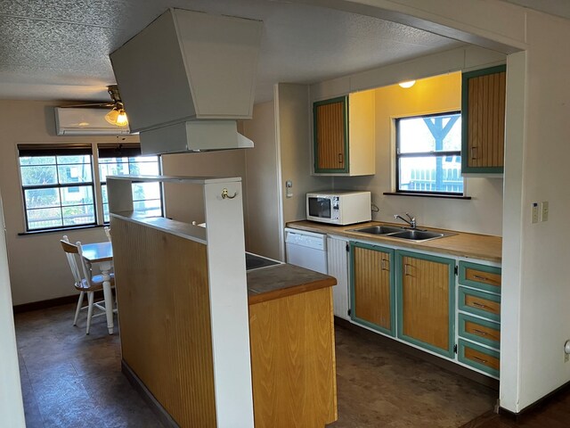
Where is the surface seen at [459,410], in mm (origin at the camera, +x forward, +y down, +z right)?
(2873, 1225, 1086)

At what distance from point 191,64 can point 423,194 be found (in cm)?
265

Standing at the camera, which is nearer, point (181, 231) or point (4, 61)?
point (181, 231)

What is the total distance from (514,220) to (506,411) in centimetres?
115

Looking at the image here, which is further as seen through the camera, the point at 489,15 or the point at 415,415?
the point at 415,415

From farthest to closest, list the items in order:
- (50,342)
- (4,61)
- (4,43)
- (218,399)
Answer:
(50,342) > (4,61) > (4,43) > (218,399)

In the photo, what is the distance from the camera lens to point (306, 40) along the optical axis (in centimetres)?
293

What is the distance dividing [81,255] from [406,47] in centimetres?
335

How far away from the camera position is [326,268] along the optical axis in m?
4.32

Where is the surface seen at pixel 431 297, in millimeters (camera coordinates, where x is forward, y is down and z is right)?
(3381, 611, 1076)

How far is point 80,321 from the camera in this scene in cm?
480

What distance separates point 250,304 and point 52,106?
4146 millimetres

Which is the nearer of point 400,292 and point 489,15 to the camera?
point 489,15

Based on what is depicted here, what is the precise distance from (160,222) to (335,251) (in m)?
1.89

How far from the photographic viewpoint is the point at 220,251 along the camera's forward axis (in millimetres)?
2098

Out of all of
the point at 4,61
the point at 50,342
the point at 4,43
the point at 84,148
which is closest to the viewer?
the point at 4,43

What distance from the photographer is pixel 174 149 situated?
2598 millimetres

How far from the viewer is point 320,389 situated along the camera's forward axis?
2.56 metres

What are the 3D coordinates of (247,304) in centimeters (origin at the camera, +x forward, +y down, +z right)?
(220, 43, -18)

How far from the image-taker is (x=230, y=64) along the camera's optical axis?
91.7 inches

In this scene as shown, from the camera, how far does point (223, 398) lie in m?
2.18

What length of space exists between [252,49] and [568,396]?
2.89 meters

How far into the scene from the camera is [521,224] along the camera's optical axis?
256 cm
